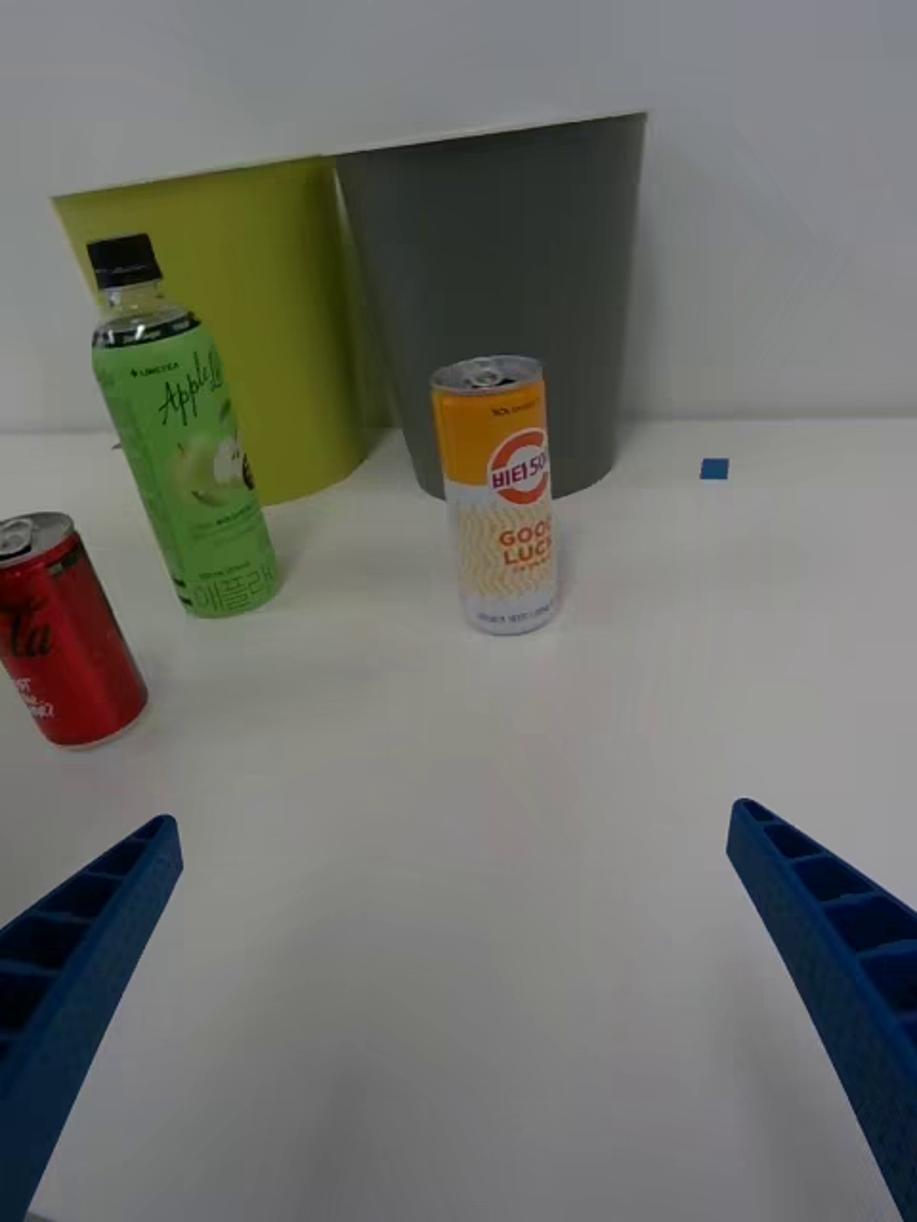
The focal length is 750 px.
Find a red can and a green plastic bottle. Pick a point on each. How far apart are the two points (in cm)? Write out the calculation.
Red can: pixel (63, 629), depth ~ 33.1 cm
Green plastic bottle: pixel (186, 457), depth ~ 39.6 cm
Difference in the image plane ~ 9.5 cm
Depth difference = 39.6 - 33.1 = 6.5 cm
Straight-line distance = sqrt(difference in the image plane**2 + depth difference**2) = sqrt(9.5**2 + 6.5**2) = 11.5 cm
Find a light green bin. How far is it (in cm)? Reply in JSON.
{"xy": [247, 289], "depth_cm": 49.5}
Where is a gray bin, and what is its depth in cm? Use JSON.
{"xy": [516, 251], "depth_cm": 43.0}
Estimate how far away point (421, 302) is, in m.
0.460
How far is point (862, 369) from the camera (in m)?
0.579
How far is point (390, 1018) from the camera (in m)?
0.235
